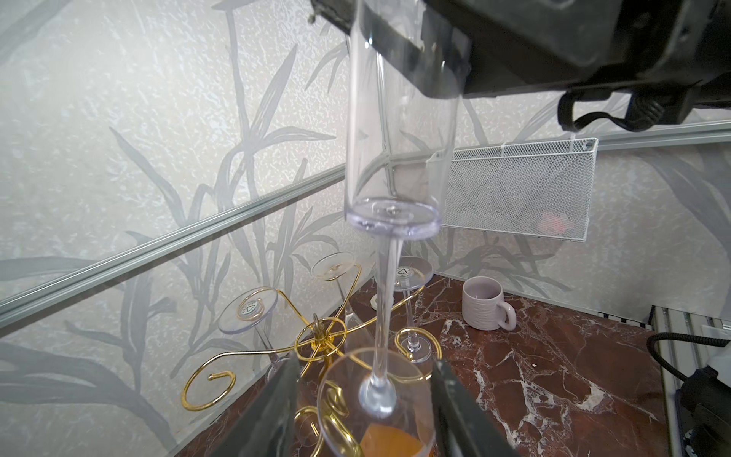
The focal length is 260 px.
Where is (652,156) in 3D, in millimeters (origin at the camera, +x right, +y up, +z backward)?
(559, 129, -496)

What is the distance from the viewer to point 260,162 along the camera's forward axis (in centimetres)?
65.0

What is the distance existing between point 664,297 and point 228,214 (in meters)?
0.984

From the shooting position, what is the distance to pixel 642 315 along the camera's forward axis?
1.989 feet

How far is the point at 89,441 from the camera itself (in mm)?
466

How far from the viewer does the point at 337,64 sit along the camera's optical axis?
792mm

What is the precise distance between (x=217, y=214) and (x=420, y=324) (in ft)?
1.837

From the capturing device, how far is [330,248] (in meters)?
0.851

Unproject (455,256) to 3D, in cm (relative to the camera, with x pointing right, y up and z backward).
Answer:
(31.8, -9.5, -89.2)

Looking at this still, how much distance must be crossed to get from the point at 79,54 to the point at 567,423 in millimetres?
987

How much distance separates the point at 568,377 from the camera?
0.494 metres

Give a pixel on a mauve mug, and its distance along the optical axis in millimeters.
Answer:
[486, 305], 601 millimeters

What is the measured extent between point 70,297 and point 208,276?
209 mm

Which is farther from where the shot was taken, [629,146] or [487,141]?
[487,141]

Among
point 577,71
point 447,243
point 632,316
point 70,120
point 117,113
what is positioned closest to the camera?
point 577,71

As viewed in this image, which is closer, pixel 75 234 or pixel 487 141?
pixel 75 234

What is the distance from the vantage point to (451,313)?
27.71 inches

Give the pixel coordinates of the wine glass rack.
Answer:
(316, 332)

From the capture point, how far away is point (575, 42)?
72 millimetres
